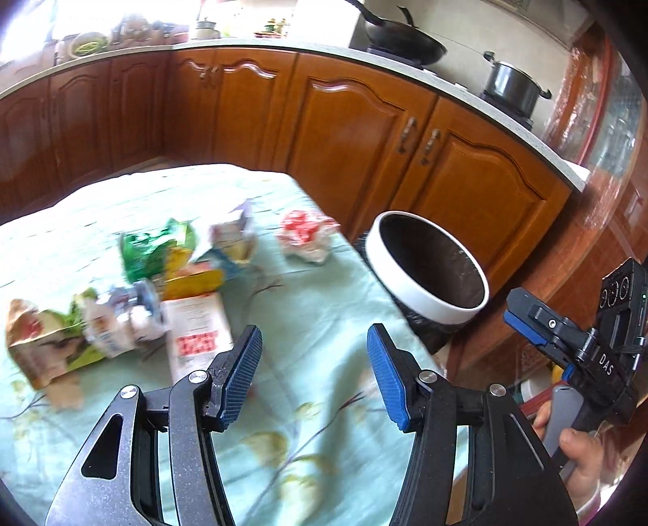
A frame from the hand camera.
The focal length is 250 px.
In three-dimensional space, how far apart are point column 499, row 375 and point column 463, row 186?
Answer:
Around 60.4 centimeters
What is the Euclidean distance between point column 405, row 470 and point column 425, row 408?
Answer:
Around 14.8 centimeters
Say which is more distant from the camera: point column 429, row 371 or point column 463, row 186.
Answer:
Point column 463, row 186
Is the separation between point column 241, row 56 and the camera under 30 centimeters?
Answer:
No
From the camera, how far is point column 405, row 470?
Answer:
Around 14.1 centimeters
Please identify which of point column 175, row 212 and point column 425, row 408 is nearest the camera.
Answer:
Point column 425, row 408
